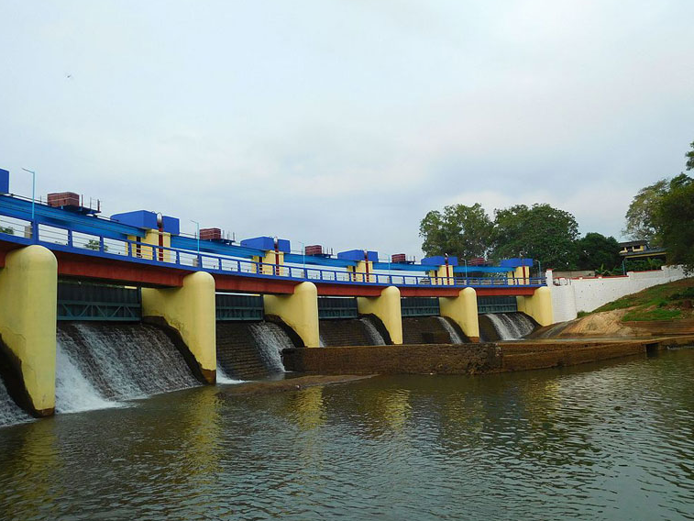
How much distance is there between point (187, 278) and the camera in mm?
24885

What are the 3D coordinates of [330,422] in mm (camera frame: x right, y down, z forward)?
(-428, 4201, 13707)

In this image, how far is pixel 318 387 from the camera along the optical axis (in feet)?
69.2

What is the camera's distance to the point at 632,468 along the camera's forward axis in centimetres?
882

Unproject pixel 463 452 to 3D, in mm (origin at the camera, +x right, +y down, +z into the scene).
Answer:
(2246, 3708, 10176)

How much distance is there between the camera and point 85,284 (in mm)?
23275

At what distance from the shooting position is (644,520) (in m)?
6.74

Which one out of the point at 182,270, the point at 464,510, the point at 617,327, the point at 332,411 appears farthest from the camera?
the point at 617,327

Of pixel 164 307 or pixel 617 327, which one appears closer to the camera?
pixel 164 307

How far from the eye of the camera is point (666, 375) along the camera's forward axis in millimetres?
20377

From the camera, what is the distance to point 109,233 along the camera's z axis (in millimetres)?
27395

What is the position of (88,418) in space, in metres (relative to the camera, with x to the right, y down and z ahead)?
(-7.44, 4.56, 15.24)

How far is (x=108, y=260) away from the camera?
21.1 meters

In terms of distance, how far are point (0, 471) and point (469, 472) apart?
8561 millimetres

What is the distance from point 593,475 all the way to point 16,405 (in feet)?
50.2

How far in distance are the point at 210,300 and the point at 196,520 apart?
18.1 metres

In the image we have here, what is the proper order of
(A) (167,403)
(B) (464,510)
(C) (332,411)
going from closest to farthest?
(B) (464,510), (C) (332,411), (A) (167,403)

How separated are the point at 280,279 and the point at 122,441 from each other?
19581 millimetres

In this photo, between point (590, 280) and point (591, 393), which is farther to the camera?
point (590, 280)

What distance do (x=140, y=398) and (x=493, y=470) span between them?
14.6m

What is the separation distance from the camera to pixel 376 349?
25.7 meters

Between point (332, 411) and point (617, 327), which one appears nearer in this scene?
point (332, 411)

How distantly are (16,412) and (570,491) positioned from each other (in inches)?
584
